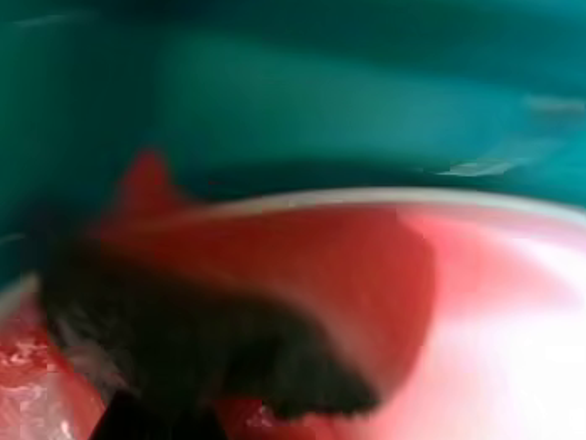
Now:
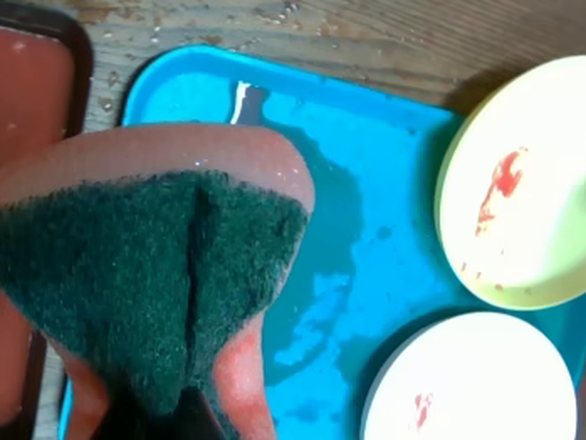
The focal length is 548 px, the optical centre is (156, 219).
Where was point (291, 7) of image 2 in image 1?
out of view
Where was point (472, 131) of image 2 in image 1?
out of view
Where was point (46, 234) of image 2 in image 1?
moved
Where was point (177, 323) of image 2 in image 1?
moved
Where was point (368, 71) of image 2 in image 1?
out of view
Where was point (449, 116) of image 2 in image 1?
out of view
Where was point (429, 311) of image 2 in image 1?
out of view
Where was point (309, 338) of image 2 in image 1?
out of view
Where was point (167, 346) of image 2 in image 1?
moved
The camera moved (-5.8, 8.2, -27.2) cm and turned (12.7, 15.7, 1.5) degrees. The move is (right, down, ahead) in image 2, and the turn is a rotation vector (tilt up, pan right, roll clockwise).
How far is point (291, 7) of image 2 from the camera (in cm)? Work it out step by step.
Same point in image 1: out of view, so can't triangulate
Depth by eye ≈ 36.3 cm
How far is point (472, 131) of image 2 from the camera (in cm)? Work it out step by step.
Same point in image 1: out of view, so can't triangulate
Depth by eye ≈ 37.6 cm
